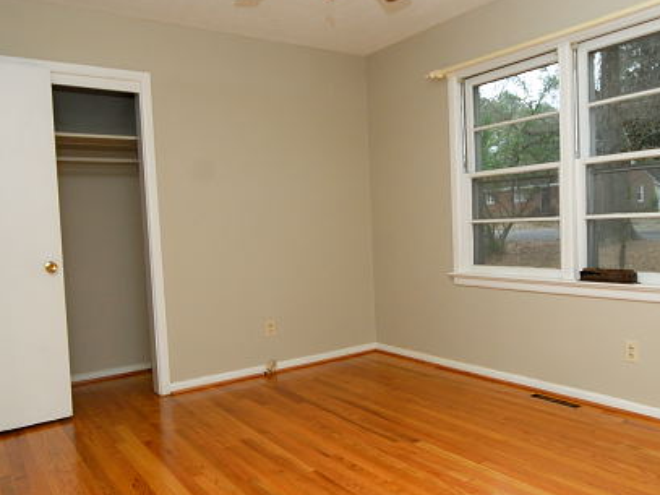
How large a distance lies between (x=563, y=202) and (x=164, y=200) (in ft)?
8.66

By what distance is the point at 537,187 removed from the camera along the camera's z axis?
11.9 feet

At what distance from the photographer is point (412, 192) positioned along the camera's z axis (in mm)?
4489

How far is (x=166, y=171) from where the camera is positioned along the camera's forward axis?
396 cm

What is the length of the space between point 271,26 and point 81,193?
1.88m

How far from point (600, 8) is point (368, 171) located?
2.27 metres

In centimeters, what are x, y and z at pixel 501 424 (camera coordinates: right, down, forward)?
(96, 98, 303)

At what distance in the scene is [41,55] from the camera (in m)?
3.58

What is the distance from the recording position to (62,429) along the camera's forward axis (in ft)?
11.1

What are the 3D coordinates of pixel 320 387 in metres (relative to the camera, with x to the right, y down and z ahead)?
(-0.06, 0.99, 3.95)

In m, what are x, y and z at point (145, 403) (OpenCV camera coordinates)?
(-1.22, 1.04, 3.78)

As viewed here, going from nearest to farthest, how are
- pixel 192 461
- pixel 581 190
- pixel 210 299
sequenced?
1. pixel 192 461
2. pixel 581 190
3. pixel 210 299

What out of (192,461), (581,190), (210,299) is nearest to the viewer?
(192,461)

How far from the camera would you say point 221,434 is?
3.15 meters

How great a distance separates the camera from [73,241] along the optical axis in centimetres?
429

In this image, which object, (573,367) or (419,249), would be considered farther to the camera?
(419,249)

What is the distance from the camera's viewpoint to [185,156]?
404cm

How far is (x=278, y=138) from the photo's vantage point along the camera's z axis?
175 inches

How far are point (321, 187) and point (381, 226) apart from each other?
2.06 feet

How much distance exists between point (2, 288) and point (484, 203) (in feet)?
10.3

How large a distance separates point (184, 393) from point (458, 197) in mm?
2409

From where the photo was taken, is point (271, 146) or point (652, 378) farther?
point (271, 146)
